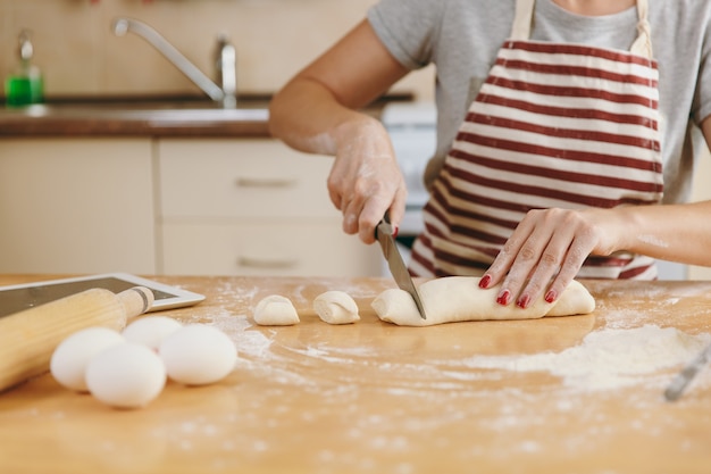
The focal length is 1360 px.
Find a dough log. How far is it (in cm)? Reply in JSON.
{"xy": [471, 304], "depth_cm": 133.7}
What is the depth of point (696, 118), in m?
1.667
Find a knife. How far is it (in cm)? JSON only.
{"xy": [396, 262], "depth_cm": 138.2}
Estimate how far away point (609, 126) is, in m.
1.650
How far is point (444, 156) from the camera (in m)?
1.787
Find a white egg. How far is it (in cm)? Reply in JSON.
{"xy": [126, 375], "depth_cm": 107.1}
